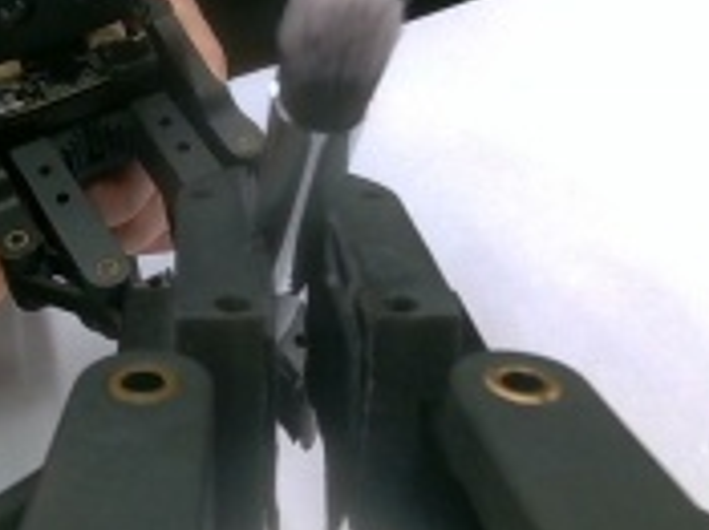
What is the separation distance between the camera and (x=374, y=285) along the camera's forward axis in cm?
7.9

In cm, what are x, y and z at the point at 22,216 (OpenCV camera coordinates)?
(-7.4, -1.1, 18.7)

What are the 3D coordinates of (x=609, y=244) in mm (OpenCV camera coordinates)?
(89, -8, 335)

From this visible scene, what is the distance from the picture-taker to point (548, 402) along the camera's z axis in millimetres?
70

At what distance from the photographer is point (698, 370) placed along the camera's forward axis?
284 mm

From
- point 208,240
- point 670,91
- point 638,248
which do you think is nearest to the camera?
point 208,240

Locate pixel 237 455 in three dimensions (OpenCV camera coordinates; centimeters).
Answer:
(-1.1, 1.7, 7.8)

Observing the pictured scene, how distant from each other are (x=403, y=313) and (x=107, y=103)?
6.32 inches

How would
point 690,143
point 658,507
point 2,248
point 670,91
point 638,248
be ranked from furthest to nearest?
point 670,91 > point 690,143 > point 638,248 > point 2,248 > point 658,507

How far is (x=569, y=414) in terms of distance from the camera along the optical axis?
6.8cm

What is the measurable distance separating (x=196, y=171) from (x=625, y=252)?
0.181 metres

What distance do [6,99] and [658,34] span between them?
339 millimetres

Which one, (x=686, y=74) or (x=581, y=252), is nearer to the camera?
(x=581, y=252)

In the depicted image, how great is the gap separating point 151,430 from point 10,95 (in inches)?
6.60

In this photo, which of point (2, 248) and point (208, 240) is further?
point (2, 248)

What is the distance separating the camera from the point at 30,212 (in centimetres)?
19.7

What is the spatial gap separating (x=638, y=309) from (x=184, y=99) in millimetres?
170

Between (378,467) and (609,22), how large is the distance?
42.7 centimetres

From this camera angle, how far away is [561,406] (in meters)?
0.069

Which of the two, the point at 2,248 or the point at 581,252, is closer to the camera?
the point at 2,248

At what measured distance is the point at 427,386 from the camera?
7.7 centimetres

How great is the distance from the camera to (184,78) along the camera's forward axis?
8.56 inches

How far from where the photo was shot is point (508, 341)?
306 millimetres
